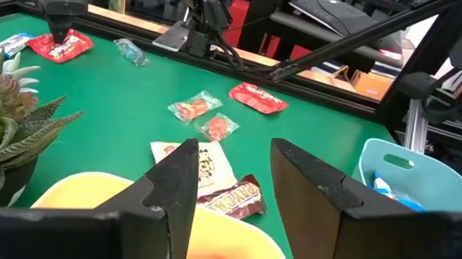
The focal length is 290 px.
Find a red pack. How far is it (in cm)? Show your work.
Position in the image: (246, 93)
Opposite edges: (234, 87), (282, 110)
Size in the image = √((282 - 234)² + (110 - 87)²) = 53 px
Physical size ≈ 8.5 cm
Depth = focal length × physical size / size in the image = 290 × 8.5 / 53 = 46.5 cm
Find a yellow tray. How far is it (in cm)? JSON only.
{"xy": [225, 238], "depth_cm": 19.4}
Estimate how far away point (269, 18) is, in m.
0.812
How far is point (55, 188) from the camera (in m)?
0.180
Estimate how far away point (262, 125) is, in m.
0.411
